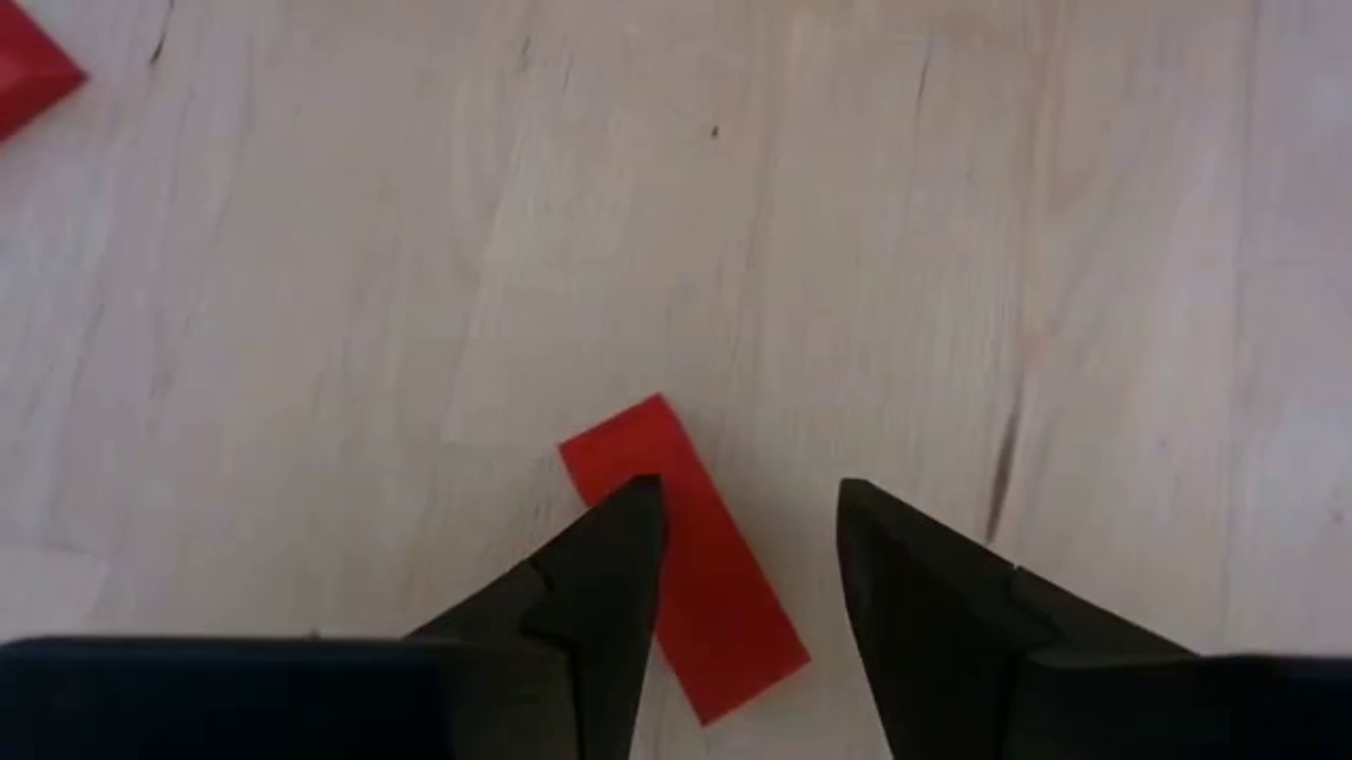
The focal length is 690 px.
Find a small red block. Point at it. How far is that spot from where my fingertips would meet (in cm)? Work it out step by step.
Where the fingertips would meet: at (745, 506), depth ~ 11.0 cm
Small red block: at (687, 558), depth ~ 10.7 cm
Ahead = object depth - fingertip depth = 10.7 - 11.0 = -0.3 cm
Right of the fingertips ~ -0.9 cm
Down from the fingertips ~ 0.8 cm
Distance = sqrt(ahead**2 + right**2 + down**2) = sqrt((-0.3)**2 + (-0.9)**2 + 0.8**2) = 1.2 cm
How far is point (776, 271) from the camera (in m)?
0.117
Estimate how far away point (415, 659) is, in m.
0.035
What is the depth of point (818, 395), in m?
0.114
